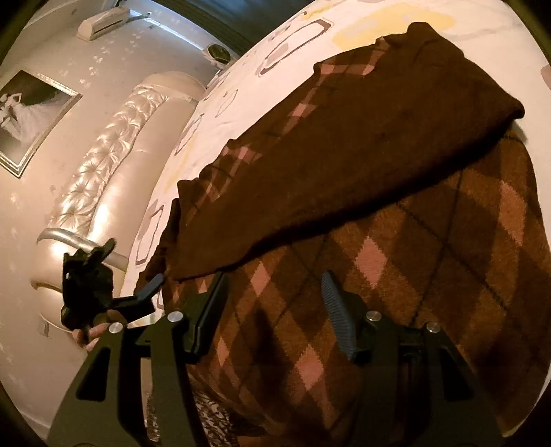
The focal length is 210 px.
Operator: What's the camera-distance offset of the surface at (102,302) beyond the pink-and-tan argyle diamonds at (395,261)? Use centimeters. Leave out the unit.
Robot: 12.4
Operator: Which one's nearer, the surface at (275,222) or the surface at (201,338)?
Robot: surface at (201,338)
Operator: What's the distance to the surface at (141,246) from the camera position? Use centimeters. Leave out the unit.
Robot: 68.2
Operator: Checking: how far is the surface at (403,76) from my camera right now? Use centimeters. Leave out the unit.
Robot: 12.0
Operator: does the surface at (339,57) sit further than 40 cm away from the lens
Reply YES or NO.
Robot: NO
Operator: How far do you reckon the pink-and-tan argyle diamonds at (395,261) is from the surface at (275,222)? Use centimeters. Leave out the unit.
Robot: 9.3
